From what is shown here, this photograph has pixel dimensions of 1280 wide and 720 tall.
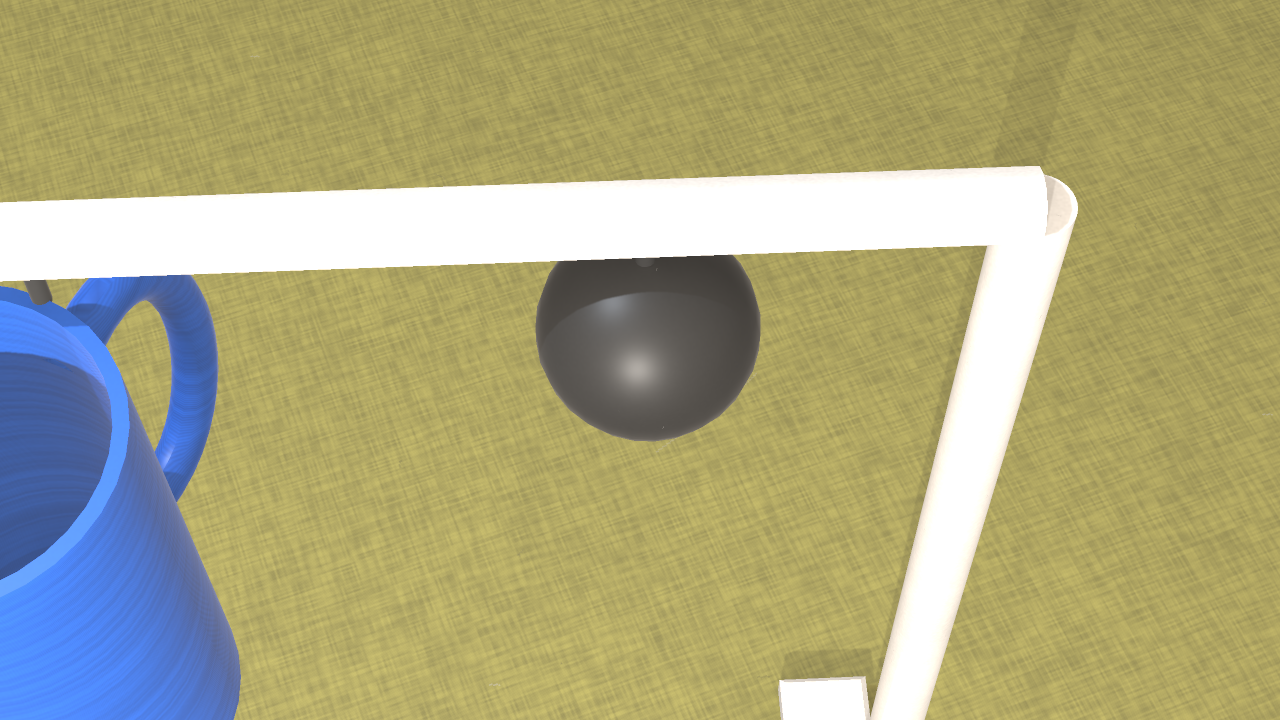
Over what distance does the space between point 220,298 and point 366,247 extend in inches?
18.90

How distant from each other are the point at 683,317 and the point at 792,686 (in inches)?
14.61

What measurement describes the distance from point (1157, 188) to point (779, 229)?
0.534 m

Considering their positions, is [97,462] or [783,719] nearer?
[97,462]

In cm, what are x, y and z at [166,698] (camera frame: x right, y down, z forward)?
(-9.4, 6.8, 41.8)

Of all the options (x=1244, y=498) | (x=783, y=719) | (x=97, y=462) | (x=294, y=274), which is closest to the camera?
(x=97, y=462)

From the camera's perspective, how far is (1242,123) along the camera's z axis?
34.75 inches

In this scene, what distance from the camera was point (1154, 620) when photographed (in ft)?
2.478

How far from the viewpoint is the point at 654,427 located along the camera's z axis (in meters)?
0.388

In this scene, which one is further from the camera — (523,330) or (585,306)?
(523,330)

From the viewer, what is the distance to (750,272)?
33.00 inches

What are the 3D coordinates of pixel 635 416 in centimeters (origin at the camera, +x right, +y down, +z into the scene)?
(-0.1, 1.0, 38.5)

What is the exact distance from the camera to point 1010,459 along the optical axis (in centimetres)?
79.2

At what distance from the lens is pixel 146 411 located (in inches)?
31.49

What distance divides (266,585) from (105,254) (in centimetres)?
41.2

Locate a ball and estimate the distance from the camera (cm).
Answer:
[648,341], 37.8 cm

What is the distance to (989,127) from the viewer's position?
880mm

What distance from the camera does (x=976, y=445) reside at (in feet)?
1.412
